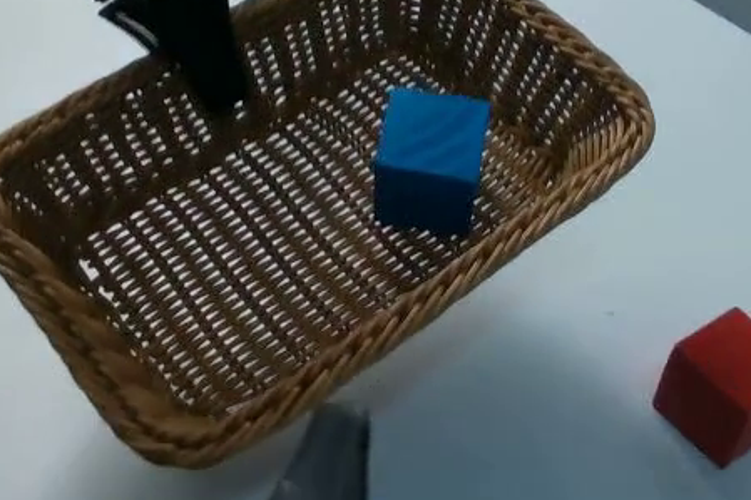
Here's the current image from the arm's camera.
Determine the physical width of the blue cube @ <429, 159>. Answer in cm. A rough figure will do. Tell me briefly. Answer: The real-world width of the blue cube @ <429, 159> is close to 5 cm.
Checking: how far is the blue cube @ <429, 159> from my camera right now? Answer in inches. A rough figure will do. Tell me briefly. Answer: From the lens, the blue cube @ <429, 159> is about 18 in away.
